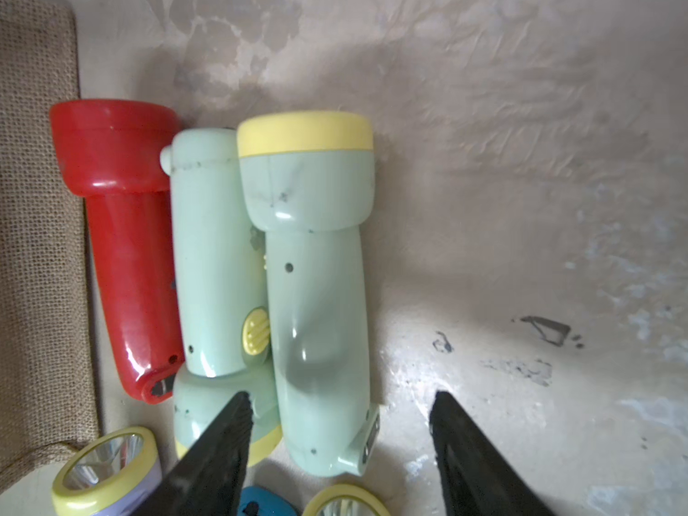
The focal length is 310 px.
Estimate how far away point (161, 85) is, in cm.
15.2
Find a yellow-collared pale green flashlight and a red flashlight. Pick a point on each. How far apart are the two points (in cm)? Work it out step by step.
Yellow-collared pale green flashlight: at (318, 300), depth ~ 9.9 cm
Red flashlight: at (118, 234), depth ~ 12.6 cm
Gap in the image plane ~ 8.7 cm
Depth gap = 12.6 - 9.9 = 2.7 cm
Straight-line distance = sqrt(gap in the image plane**2 + depth gap**2) = sqrt(8.7**2 + 2.7**2) = 9.1 cm
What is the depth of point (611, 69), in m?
0.097
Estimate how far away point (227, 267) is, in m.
0.113
